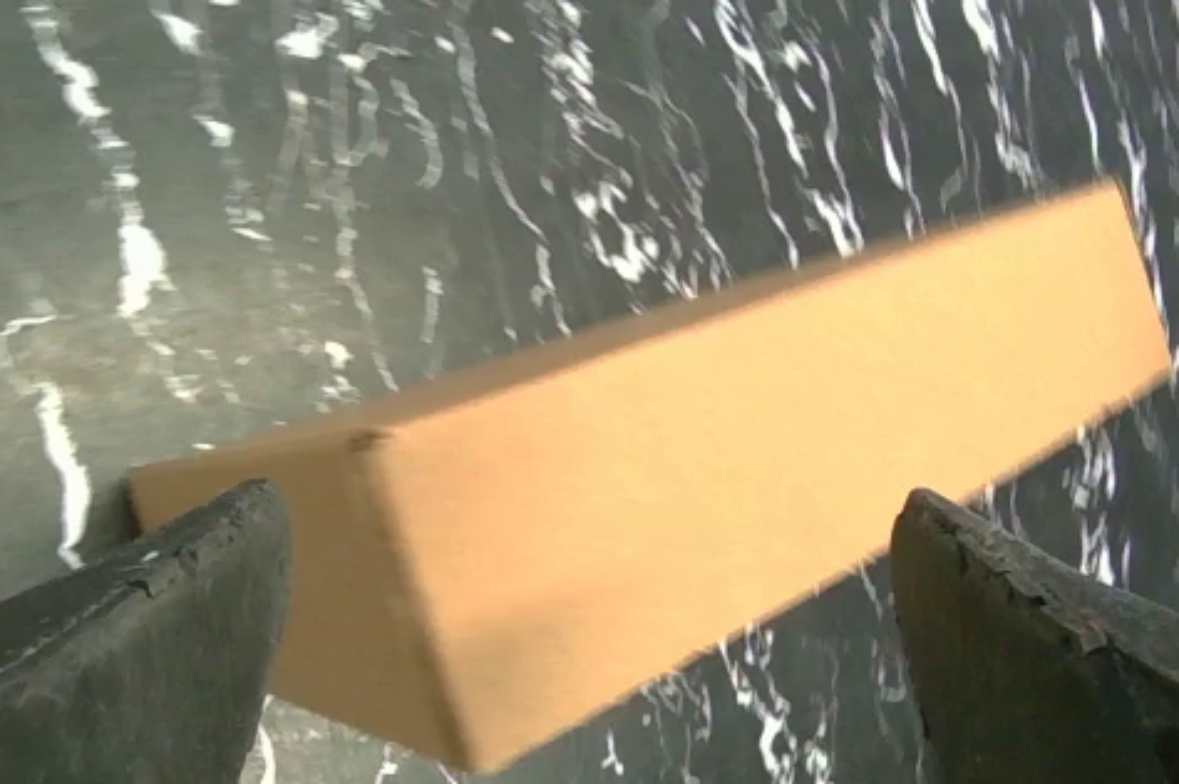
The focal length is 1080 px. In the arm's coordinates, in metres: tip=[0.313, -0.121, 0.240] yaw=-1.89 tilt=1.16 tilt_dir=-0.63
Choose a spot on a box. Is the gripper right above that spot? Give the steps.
Box: pixel (574, 507)
Going straight down, the gripper lands at: (444, 515)
Offset right in the image ≈ 0.025 m
Offset up in the image ≈ 0.002 m
Image right, in the arm's axes = (cos(yaw), sin(yaw)) = (cos(-1.89), sin(-1.89)) = (-0.314, -0.949)
Image up, in the arm's axes = (-sin(yaw), cos(yaw)) = (0.949, -0.314)
Move = offset right * image right + offset up * image up = 0.025 * (-0.314, -0.949) + 0.002 * (0.949, -0.314) = (-0.006, -0.024) m
Goal = tip + move = (0.313, -0.121) + (-0.006, -0.024) = (0.307, -0.145) m
Length of the move = sqrt((-0.006)^2 + (-0.024)^2) = 0.025 m
Lined up (within 0.02 m)? 0.025 >= 0.02, so no
